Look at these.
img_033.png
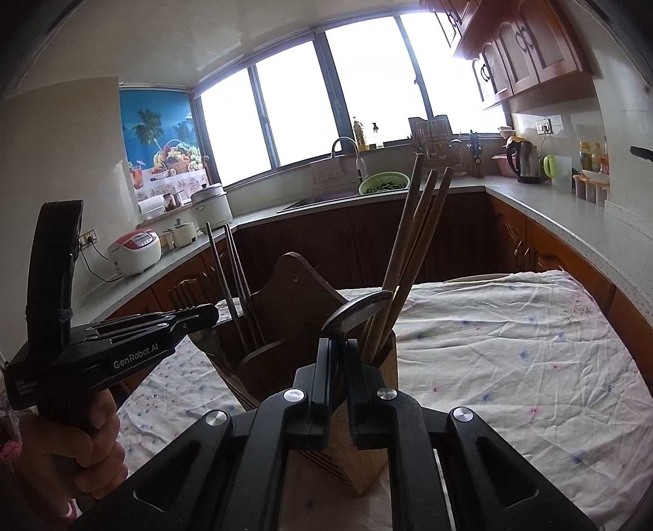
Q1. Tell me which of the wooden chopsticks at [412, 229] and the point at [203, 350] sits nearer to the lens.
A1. The wooden chopsticks at [412, 229].

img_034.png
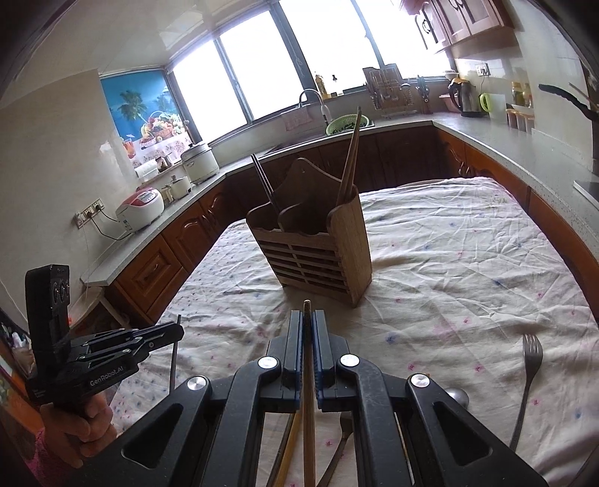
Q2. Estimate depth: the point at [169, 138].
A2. 178.2 cm.

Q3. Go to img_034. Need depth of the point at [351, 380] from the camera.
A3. 6.8 cm.

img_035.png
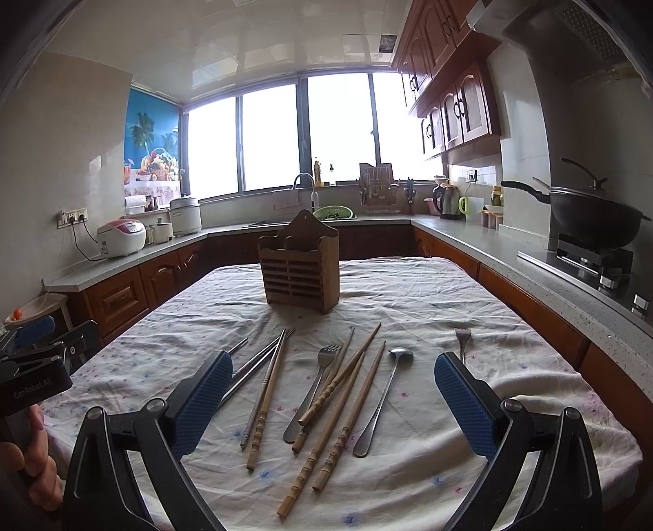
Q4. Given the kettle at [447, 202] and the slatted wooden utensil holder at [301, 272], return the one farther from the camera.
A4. The kettle.

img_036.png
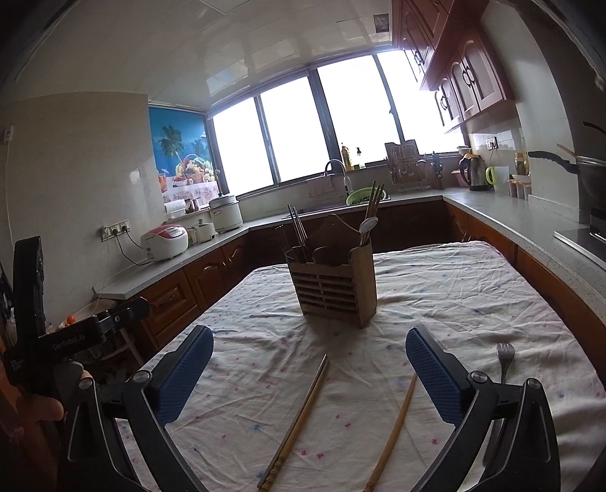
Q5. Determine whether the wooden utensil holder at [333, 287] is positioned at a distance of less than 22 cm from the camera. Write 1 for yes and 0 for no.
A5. 0

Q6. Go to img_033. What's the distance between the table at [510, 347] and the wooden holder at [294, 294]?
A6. 27.3 cm.

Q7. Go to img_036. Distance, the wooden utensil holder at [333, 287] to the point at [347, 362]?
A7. 13.0 cm.

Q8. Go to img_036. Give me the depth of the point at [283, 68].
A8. 177.6 cm.

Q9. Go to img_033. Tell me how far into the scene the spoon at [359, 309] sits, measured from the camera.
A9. 10.6 cm.

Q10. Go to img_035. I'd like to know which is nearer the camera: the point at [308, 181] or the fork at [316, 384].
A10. The fork at [316, 384].

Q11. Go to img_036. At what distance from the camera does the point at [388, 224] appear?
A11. 143.7 cm.

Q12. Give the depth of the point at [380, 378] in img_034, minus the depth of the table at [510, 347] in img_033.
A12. -18.6 cm.

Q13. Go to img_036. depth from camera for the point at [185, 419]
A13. 23.9 cm.

